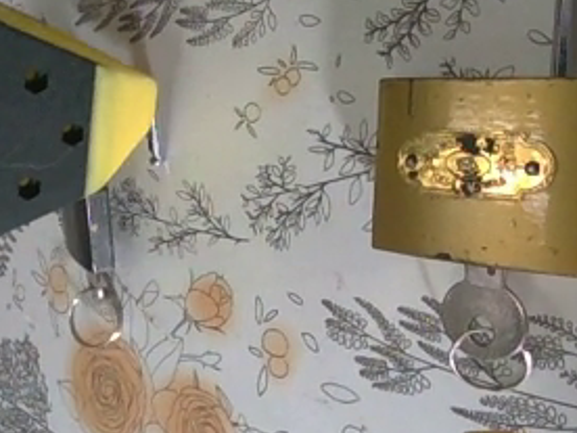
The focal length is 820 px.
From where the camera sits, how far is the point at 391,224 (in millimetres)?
187

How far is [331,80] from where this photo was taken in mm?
212

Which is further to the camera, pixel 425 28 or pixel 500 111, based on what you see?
pixel 425 28

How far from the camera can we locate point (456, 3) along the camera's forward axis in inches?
7.52

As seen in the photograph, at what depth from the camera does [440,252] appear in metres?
0.179

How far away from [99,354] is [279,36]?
0.125 meters

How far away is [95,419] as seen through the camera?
0.278 metres

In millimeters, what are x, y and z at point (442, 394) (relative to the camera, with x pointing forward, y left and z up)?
(200, -35, -41)

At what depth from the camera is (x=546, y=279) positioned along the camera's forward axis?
18.3 cm

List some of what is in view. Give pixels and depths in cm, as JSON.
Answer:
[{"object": "lock key", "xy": [481, 329], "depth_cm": 18.4}, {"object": "held key", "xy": [95, 260], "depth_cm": 25.6}, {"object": "brass padlock", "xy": [492, 172], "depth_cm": 17.1}]

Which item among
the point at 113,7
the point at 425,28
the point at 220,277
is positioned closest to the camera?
the point at 425,28

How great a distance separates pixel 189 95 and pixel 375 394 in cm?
10.1

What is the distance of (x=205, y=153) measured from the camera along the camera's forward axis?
0.240 m

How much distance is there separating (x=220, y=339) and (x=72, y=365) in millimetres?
73

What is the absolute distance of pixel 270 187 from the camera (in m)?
0.226

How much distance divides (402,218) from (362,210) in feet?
0.085

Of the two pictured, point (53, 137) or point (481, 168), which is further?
point (53, 137)

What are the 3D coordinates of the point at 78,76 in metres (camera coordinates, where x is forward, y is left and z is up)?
(0.196, 0.052, 0.035)
